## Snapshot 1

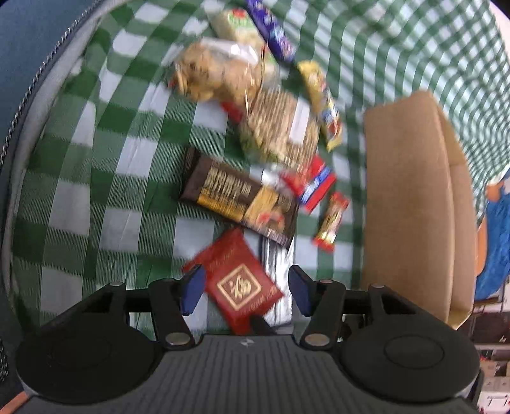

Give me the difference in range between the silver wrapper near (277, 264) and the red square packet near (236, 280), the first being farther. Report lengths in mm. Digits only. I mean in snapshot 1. 34
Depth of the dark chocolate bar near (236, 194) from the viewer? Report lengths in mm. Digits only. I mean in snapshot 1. 196
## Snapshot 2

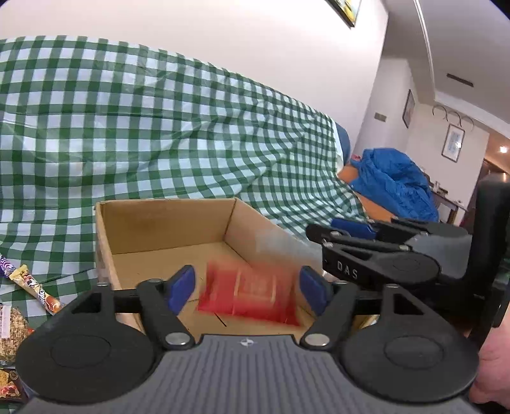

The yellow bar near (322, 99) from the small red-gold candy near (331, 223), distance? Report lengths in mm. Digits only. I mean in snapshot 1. 156
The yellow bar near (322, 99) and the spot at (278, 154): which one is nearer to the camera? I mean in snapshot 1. spot at (278, 154)
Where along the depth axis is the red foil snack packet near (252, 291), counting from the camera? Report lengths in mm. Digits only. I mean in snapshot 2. 149
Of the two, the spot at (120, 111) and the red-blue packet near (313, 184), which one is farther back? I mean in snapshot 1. red-blue packet near (313, 184)
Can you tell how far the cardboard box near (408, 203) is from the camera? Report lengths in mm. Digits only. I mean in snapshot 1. 255
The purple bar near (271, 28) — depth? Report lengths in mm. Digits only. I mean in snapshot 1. 242
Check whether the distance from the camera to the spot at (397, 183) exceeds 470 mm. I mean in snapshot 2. Yes.
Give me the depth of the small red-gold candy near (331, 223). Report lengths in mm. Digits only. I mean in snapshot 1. 260
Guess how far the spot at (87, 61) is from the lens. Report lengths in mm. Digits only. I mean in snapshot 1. 126
